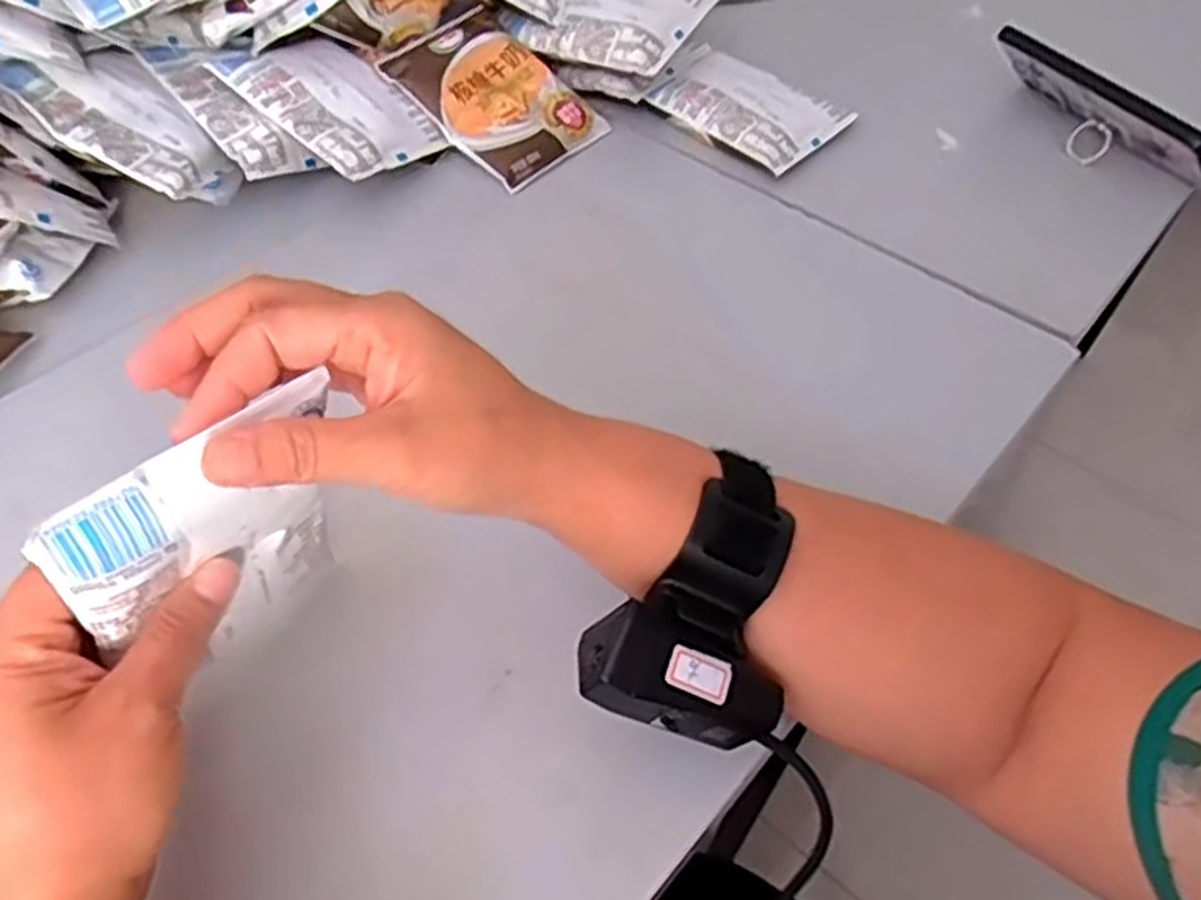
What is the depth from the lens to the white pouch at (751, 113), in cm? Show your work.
Opposite edges: (646, 98), (855, 118)
True size parallel to the image plane ≈ 14.9 cm
Size in pixels = √((855 - 646)² + (118 - 98)²) = 210 px
Focal length ≈ 880 px
Distance from the camera = focal length × true size / size in pixels = 880 × 14.9 / 210 = 62.4 cm
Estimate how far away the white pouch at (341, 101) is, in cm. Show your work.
Opposite edges: (206, 62), (447, 146)
True size parallel to the image plane ≈ 16.4 cm
Size in pixels = √((447 - 206)² + (146 - 62)²) = 255 px
Distance from the camera = focal length × true size / size in pixels = 880 × 16.4 / 255 = 56.6 cm
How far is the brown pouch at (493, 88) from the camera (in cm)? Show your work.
Opposite edges: (377, 60), (610, 129)
True size parallel to the image plane ≈ 16.6 cm
Size in pixels = √((610 - 377)² + (129 - 60)²) = 243 px
Distance from the camera = focal length × true size / size in pixels = 880 × 16.6 / 243 = 60.1 cm
